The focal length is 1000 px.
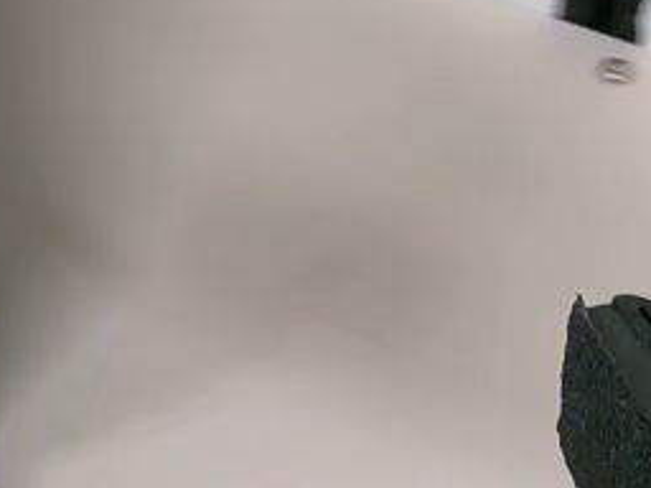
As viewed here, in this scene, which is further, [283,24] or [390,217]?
[283,24]

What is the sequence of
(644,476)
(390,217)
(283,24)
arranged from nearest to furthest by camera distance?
(644,476)
(390,217)
(283,24)

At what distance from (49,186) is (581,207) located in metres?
0.225

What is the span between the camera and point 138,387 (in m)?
0.379

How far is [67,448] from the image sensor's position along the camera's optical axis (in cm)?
36.8

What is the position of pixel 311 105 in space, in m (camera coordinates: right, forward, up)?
(-0.007, 0.446, 0.061)

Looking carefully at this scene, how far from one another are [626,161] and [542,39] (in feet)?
0.243

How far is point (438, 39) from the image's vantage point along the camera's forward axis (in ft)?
1.510

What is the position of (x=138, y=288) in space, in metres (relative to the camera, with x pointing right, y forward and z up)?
(-0.076, 0.402, -0.018)

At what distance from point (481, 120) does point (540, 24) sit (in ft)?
0.204

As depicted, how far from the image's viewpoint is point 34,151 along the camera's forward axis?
17.44 inches

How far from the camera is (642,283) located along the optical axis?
38.8 cm

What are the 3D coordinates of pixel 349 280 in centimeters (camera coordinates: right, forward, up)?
(0.9, 39.7, -1.5)

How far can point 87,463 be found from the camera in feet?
1.195

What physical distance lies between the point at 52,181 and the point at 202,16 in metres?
0.111

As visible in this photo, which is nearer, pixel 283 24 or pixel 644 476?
pixel 644 476

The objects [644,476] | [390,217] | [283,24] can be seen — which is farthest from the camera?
[283,24]

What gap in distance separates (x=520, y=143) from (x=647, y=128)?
0.054 metres

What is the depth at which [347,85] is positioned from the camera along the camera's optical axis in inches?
17.73

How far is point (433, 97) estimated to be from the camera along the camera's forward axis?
44.2 cm

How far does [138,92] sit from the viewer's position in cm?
45.7

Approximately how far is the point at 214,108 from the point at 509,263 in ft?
0.490

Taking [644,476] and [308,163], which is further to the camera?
[308,163]
